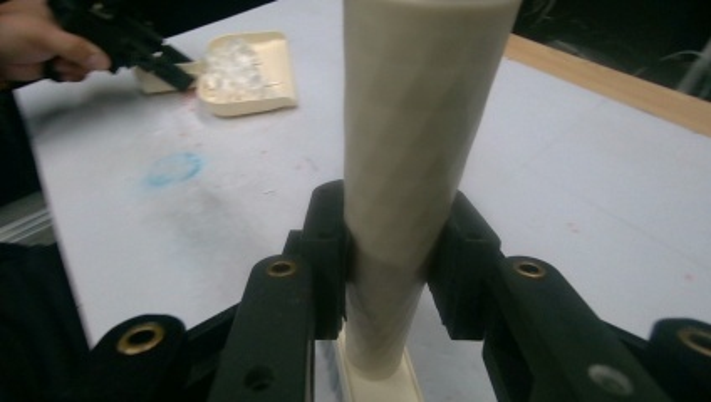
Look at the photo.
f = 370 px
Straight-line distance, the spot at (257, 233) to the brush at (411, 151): 0.24 m.
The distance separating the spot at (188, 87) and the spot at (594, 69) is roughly 0.50 m.
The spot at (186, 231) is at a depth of 0.29 m.
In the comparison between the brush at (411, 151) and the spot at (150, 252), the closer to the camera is the brush at (411, 151).
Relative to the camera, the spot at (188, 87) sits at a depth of 0.44 m.
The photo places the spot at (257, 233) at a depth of 0.29 m.
